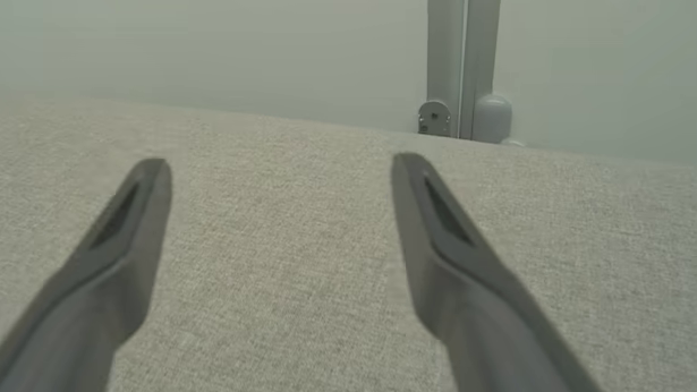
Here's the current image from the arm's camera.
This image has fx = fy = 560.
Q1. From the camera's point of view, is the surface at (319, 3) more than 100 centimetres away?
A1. no

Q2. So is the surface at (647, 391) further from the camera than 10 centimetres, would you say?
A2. yes

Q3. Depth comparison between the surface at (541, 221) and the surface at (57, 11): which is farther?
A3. the surface at (57, 11)

